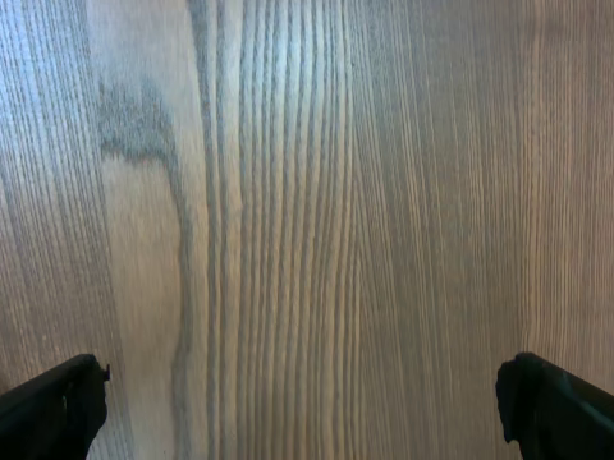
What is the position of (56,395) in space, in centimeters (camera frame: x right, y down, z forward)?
(-4.7, 3.1, 7.7)

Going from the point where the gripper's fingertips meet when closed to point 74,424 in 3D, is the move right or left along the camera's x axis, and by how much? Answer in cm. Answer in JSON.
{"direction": "left", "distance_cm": 4.7}

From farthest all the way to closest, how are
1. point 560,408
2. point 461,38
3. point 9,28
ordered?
point 461,38 > point 9,28 > point 560,408

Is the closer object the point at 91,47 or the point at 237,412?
the point at 91,47

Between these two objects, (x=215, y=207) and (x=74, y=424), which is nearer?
(x=74, y=424)

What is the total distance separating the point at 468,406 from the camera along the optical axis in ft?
0.97

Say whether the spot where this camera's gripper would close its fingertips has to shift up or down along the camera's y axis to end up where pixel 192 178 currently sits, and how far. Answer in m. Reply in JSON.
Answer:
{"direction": "up", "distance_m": 0.065}

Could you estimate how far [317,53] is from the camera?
25.6 centimetres

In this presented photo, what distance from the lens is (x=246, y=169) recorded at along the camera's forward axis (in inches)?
10.05

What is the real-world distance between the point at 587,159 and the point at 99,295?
13.41 inches

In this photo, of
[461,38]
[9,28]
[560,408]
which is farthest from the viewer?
[461,38]

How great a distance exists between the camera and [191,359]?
0.26 meters

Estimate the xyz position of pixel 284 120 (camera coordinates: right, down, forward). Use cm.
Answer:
(-1.4, -6.7, 25.6)

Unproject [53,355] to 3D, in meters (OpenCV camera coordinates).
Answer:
(-0.152, 0.075, 0.246)

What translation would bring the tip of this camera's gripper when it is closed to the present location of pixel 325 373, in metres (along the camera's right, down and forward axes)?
(0.013, 0.062, 0.180)

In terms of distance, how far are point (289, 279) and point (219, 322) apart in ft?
0.17

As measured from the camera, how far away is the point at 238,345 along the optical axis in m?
0.26

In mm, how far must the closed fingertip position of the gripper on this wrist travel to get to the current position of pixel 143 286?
185

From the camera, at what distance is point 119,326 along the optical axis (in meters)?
0.25

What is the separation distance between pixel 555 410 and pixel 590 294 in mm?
280

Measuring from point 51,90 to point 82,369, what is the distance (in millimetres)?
207

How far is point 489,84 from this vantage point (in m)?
0.28

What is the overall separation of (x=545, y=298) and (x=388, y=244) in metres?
0.13

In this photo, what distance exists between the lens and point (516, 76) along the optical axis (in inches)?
10.97

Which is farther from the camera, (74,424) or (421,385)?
(421,385)

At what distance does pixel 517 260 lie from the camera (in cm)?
29.1

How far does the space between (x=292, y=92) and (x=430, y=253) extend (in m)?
0.14
